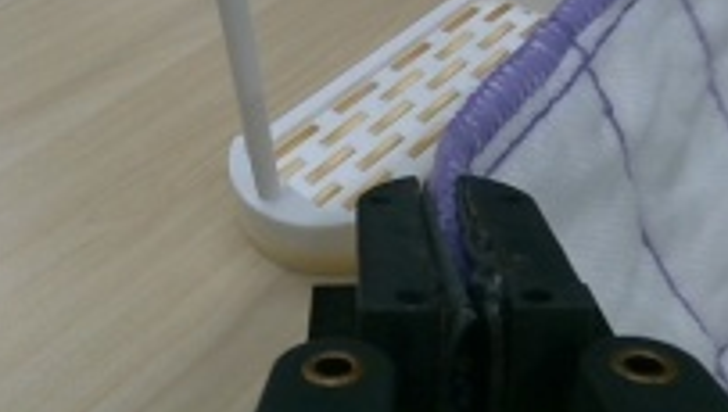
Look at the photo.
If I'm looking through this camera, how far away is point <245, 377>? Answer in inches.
9.0 inches or so.
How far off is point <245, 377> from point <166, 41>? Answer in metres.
approx 0.174 metres
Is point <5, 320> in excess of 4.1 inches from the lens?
yes
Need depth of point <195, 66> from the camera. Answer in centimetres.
32.8 centimetres, roughly.
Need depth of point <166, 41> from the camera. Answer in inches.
Approximately 13.4 inches.
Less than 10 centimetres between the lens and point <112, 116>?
no
